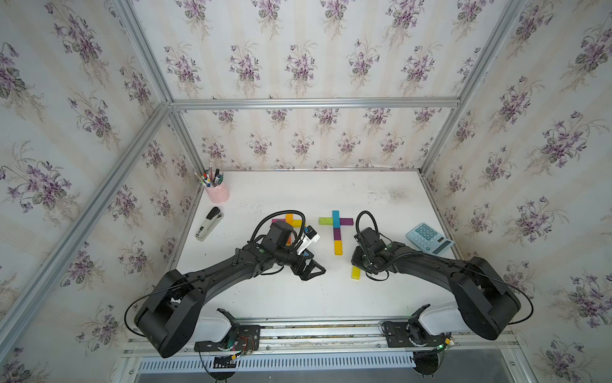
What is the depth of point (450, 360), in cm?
71.5
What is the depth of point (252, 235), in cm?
68.6
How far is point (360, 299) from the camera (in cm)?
84.7
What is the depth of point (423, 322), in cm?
63.5
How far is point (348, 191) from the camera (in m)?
1.171
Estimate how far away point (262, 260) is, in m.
0.605
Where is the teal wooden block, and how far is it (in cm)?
(335, 214), 105.7 cm
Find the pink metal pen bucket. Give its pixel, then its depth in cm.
(220, 193), 104.7 cm
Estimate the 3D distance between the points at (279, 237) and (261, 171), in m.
0.659
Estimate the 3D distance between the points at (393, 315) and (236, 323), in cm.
51.7
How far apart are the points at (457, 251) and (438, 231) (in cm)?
11.3
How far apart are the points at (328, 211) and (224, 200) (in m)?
0.495
